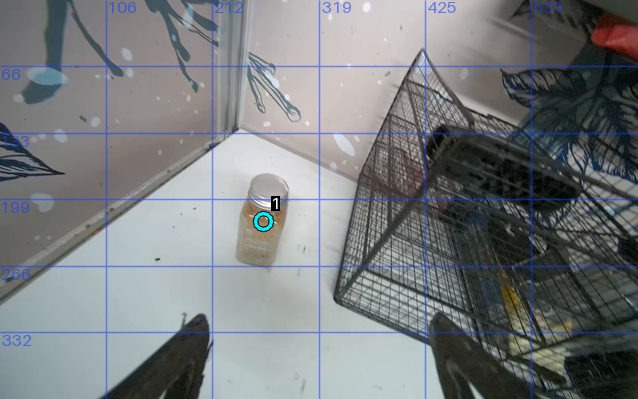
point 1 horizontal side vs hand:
Left.
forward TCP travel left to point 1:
148 mm.
